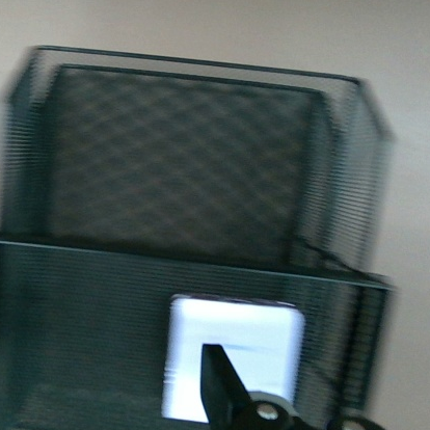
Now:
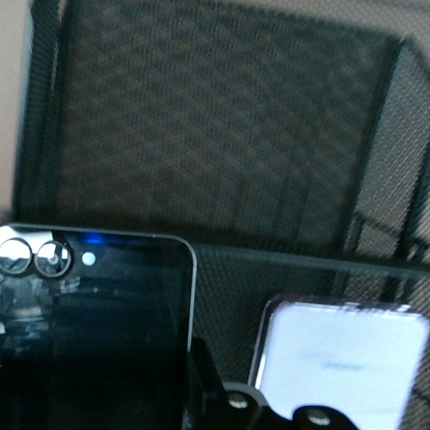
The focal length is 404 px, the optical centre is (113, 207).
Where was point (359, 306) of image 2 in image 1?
[245, 300]
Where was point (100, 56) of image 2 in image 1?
[81, 121]
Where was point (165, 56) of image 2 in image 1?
[131, 118]
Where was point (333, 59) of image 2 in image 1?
[266, 113]
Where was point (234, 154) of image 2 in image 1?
[190, 191]
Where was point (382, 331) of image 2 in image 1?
[263, 319]
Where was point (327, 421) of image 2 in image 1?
on the gripper
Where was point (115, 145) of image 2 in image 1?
[96, 187]
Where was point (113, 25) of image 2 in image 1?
[90, 98]
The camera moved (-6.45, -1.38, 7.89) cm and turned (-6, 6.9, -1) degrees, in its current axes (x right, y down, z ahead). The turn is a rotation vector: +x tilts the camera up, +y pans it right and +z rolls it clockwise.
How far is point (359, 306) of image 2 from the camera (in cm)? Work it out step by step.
Match in image 1: (245, 300)
Lens distortion: small
Without the rotation = (245, 300) rotated by (6, -6.9, 1) degrees = (190, 256)
Disparity in x = 190 − 359 = -169 px
Pixels from centre = 190 − 113 = 77 px
Depth = (focal length × move right − pixels from centre × move ahead) ÷ disparity = (404 × (-6.45) − 77 × 7.89) ÷ (-169) = (-2605.8 − 607.53) ÷ (-169) = -3213.33 ÷ (-169) = 19.0 cm
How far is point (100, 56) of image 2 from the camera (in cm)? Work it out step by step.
Match in image 1: (81, 121)
Lens distortion: small
Without the rotation = (81, 121) rotated by (6, -6.9, 1) degrees = (32, 73)
Disparity in x = 32 − 100 = -68 px
Pixels from centre = 32 − 113 = -81 px
Depth = (focal length × move right − pixels from centre × move ahead) ÷ disparity = (404 × (-6.45) − (-81) × 7.89) ÷ (-68) = (-2605.8 − (-639.09)) ÷ (-68) = -1966.71 ÷ (-68) = 28.9 cm
